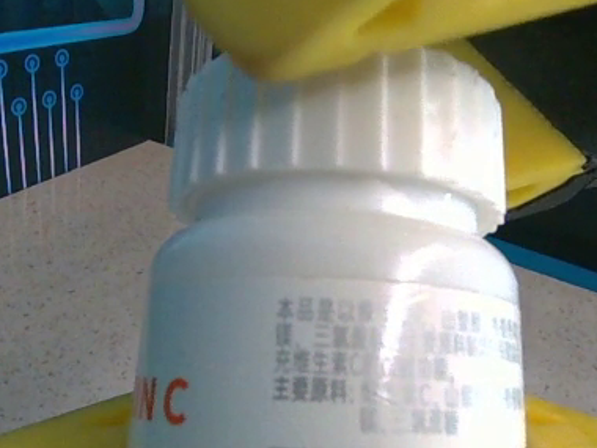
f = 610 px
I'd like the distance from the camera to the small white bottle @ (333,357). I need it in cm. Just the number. 5.4
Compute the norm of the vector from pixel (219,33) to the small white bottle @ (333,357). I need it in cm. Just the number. 3.0
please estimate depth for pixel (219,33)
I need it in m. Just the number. 0.053
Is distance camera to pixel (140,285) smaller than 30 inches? yes
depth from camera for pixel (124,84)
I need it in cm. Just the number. 70.1
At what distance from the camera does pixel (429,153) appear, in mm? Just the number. 62
